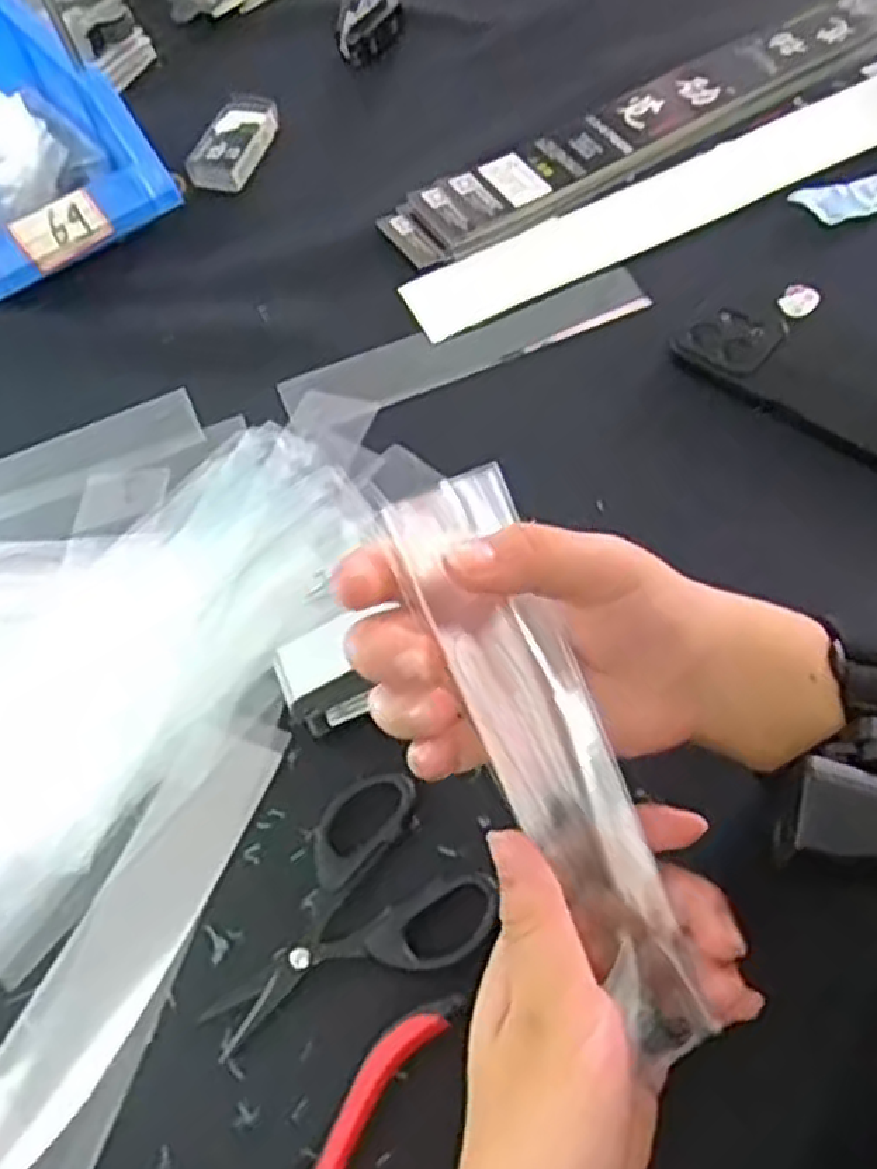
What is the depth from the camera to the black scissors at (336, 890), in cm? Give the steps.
Opposite edges: (199, 1016), (495, 891)
Actual span across the view ≈ 12.1 cm
Apparent span = sqrt((495 - 199)^2 + (1016 - 891)^2) = 321 px
Focal length ≈ 980 px
Distance from the camera = focal length * actual span / apparent span = 980 * 12.1 / 321 = 36.9 cm
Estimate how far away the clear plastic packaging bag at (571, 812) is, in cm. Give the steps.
Opposite edges: (436, 484), (678, 1058)
Actual span across the view ≈ 20.3 cm
Apparent span = sqrt((678 - 436)^2 + (1058 - 484)^2) = 623 px
Distance from the camera = focal length * actual span / apparent span = 980 * 20.3 / 623 = 31.9 cm
